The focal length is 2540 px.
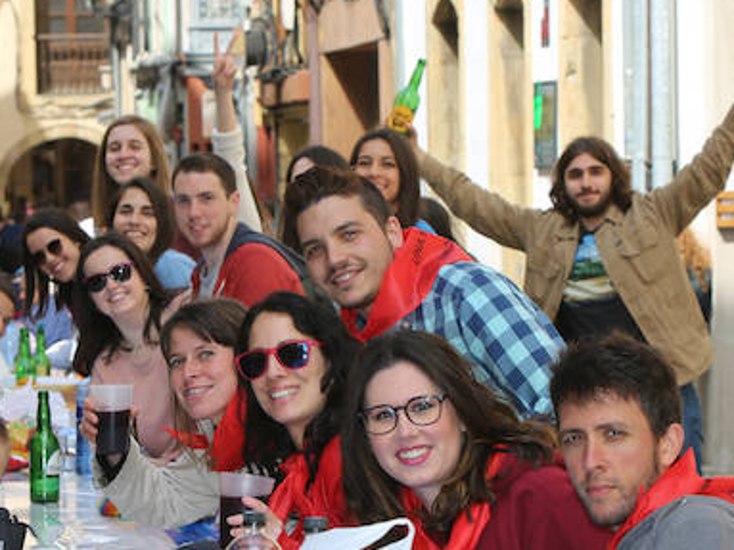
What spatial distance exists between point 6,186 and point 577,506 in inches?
1751

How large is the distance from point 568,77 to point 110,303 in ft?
23.8

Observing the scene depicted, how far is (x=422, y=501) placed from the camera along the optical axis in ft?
16.0

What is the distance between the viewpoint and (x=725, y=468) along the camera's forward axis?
11815 millimetres

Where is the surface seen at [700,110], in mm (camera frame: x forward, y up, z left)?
(12213, 786, -1593)

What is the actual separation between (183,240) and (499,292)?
12.7ft

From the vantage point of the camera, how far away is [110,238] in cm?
782

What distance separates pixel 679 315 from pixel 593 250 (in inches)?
16.6

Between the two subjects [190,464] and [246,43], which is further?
[246,43]

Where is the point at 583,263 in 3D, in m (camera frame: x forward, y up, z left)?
(9.71, 0.04, -0.83)

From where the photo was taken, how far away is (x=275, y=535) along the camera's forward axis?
203 inches

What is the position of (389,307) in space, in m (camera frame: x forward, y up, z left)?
(6.24, -0.08, -0.06)

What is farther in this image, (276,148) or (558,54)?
(276,148)

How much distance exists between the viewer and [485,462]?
484 cm

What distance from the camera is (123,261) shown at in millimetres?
7725

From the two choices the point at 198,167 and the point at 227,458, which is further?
the point at 198,167

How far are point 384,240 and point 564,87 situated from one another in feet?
28.0

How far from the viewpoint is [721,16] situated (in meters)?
12.0

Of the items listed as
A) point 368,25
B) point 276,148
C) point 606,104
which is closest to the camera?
point 606,104

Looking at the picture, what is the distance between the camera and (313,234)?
248 inches

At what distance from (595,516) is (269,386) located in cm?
149

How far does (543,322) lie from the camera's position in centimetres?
615

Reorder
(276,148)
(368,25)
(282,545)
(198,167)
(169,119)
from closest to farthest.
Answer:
(282,545)
(198,167)
(368,25)
(276,148)
(169,119)
